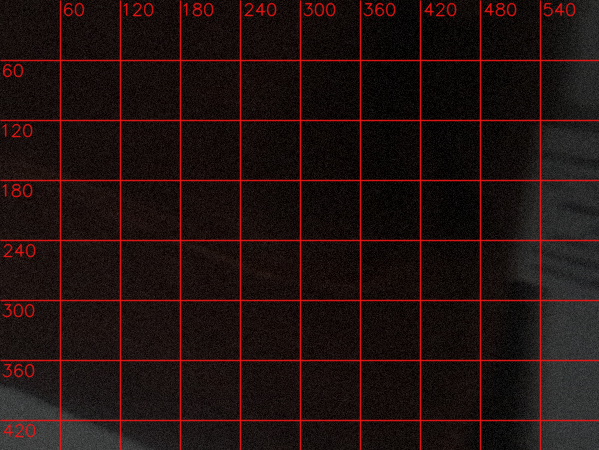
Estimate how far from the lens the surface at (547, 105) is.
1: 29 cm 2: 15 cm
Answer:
2
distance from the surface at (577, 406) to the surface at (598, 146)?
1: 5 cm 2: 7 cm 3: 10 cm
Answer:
1
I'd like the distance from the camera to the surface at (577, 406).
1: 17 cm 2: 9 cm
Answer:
1
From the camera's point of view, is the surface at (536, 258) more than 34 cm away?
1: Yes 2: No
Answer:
2
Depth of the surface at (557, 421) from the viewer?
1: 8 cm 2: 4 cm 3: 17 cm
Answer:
3
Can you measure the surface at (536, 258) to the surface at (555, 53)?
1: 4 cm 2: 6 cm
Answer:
1
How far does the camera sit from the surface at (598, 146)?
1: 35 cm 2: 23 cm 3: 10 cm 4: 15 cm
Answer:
4
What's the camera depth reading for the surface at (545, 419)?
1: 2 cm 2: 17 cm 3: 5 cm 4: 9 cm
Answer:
2
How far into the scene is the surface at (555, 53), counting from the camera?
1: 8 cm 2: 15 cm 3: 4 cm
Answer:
2
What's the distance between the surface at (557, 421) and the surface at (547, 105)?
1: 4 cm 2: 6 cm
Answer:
2
